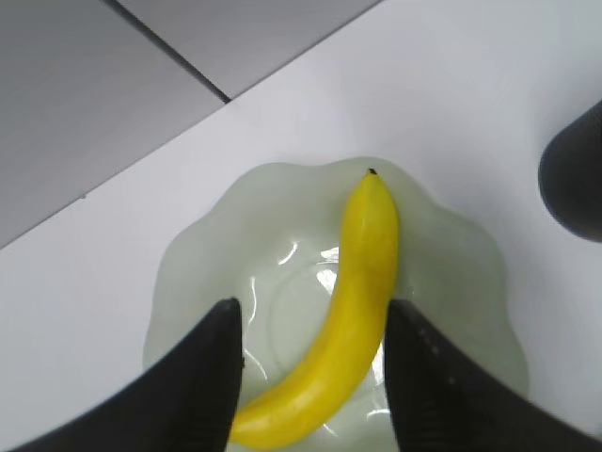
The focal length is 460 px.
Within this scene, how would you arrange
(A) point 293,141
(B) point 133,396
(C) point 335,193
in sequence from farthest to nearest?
(A) point 293,141, (C) point 335,193, (B) point 133,396

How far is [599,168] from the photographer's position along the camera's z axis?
7.91 inches

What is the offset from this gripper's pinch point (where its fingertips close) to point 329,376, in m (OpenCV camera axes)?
(0.013, 0.059, 0.144)

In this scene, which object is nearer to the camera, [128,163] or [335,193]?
[335,193]

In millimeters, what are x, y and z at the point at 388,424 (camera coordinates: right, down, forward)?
(55, 135, 294)

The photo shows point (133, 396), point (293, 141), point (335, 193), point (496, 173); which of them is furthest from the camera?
point (293, 141)

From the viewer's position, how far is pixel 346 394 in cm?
26.6

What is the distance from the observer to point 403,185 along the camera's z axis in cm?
30.2

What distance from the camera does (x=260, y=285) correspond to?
0.313 m

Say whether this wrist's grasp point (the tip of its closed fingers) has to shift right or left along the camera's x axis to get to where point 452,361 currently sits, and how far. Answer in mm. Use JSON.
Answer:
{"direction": "right", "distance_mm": 26}

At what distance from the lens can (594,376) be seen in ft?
0.889

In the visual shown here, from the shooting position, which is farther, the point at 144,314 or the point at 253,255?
the point at 144,314

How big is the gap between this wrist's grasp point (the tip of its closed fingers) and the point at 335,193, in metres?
0.152

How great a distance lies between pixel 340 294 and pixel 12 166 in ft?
0.670

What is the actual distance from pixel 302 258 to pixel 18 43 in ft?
0.634

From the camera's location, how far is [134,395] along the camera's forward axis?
76mm

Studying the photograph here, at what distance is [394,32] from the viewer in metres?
0.310

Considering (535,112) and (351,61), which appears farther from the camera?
(351,61)

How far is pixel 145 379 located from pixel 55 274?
316 millimetres

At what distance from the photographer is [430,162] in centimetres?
30.0

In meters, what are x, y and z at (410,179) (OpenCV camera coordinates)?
(0.071, -0.020, 0.302)

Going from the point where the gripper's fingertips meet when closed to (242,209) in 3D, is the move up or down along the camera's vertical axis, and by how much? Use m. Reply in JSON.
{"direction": "up", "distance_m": 0.035}

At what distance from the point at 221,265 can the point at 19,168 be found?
132 millimetres

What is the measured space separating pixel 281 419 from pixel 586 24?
0.300m

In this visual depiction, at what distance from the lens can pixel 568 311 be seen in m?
0.276

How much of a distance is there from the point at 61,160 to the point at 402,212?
0.212 metres

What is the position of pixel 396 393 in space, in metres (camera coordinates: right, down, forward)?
(0.022, 0.042, 0.106)
